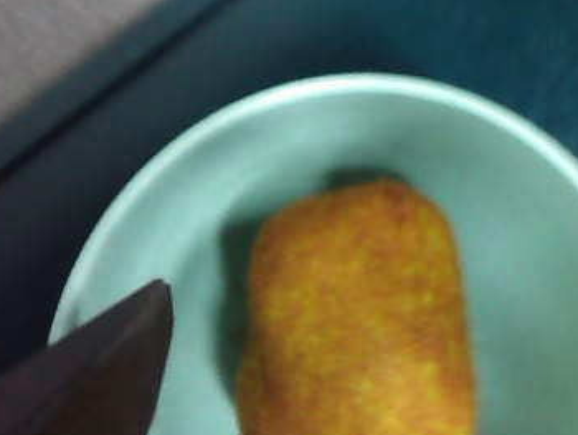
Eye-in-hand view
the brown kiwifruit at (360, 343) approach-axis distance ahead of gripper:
2.6 cm.
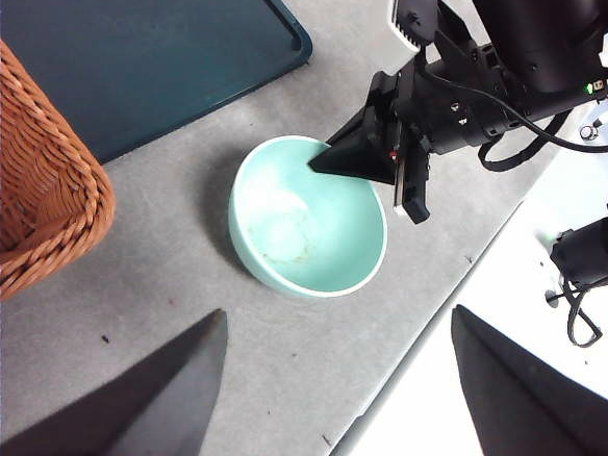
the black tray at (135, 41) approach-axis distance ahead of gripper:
29.1 cm.
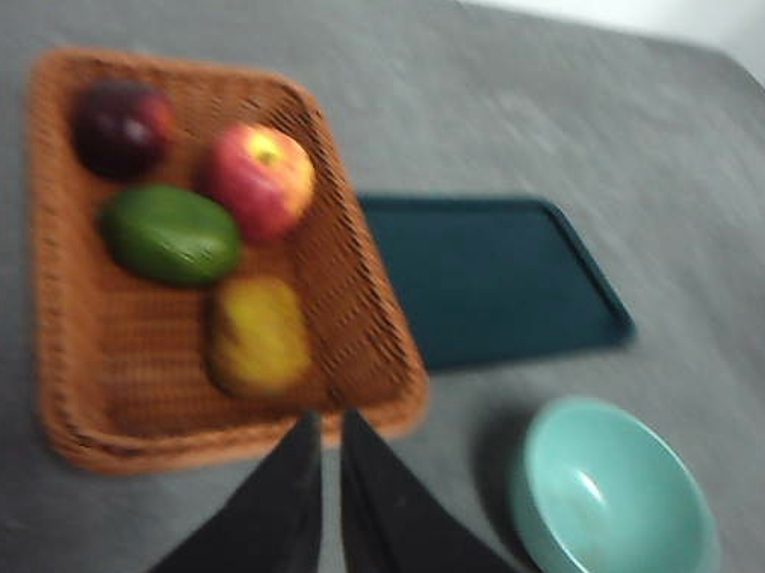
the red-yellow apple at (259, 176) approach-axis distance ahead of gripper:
30.6 cm.
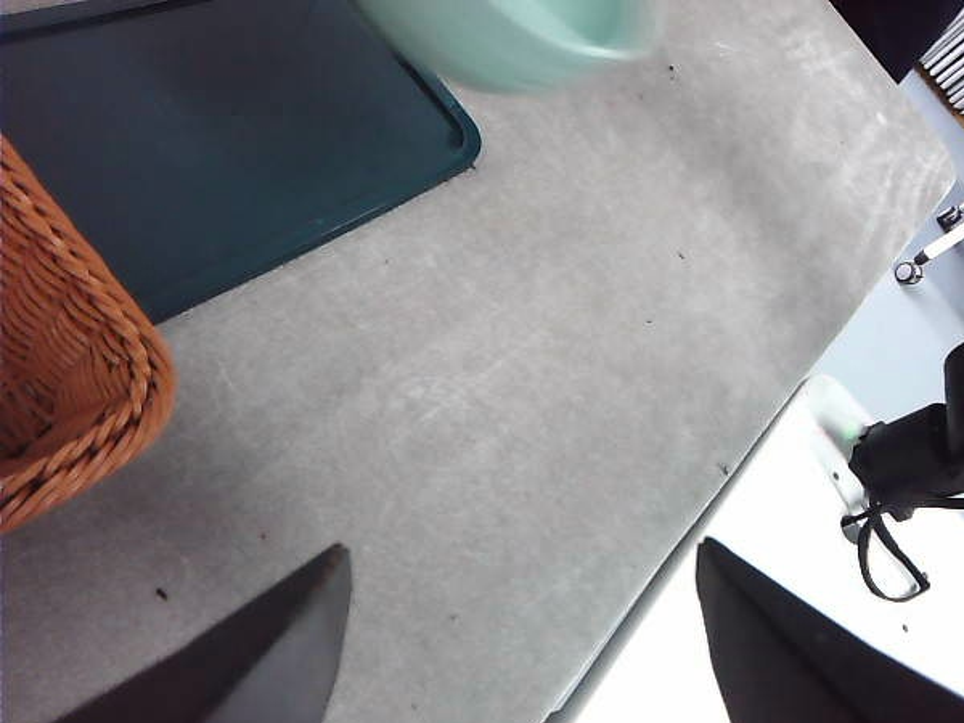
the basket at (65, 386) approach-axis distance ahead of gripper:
15.0 cm.
